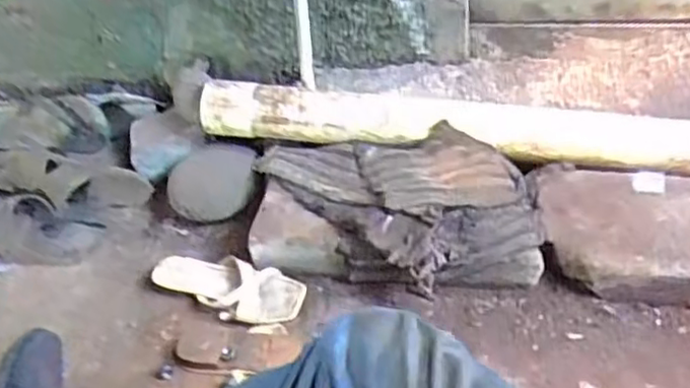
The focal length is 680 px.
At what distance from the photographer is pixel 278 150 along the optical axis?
3.736 feet

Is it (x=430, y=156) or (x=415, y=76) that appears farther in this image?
(x=415, y=76)

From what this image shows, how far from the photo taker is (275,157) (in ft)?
3.714

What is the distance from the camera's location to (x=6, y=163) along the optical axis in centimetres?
126.9

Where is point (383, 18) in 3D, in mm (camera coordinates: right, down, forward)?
(66, -304, 1191)

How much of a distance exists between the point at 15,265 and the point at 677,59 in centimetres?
113.3

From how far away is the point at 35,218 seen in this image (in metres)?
1.161

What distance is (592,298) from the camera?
92.4 centimetres

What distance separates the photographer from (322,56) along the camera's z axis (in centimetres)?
123.1

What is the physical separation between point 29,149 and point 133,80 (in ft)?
0.770

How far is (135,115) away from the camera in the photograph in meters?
1.332

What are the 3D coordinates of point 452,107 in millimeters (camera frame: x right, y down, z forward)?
(169, -137, 1083)

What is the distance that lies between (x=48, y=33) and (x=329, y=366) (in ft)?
3.474

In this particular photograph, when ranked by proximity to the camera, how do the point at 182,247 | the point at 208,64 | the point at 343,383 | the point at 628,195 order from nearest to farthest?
the point at 343,383 → the point at 628,195 → the point at 182,247 → the point at 208,64

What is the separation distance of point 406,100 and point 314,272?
1.083ft

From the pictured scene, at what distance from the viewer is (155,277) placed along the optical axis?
1.038 m

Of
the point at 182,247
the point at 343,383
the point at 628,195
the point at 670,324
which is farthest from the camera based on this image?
the point at 182,247

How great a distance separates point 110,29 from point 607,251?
38.33 inches

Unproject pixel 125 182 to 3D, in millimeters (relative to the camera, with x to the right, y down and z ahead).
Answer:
(-372, -20, 1161)

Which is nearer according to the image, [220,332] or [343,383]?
[343,383]

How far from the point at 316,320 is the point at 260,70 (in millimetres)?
543

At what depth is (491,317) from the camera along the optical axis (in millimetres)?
929

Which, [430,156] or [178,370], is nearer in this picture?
[178,370]
